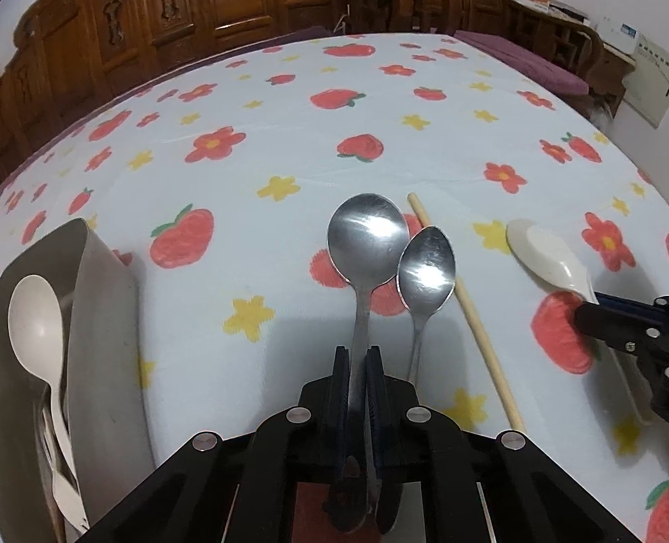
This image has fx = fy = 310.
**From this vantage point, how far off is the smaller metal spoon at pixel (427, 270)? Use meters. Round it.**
0.14 meters

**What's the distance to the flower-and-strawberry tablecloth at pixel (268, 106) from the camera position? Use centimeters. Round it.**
27 centimeters

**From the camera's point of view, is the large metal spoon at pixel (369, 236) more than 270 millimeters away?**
no

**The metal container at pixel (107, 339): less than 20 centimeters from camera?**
yes

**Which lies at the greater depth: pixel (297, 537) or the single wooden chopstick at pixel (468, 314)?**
the single wooden chopstick at pixel (468, 314)

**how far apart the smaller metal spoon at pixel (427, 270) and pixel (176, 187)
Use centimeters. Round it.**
20 centimeters

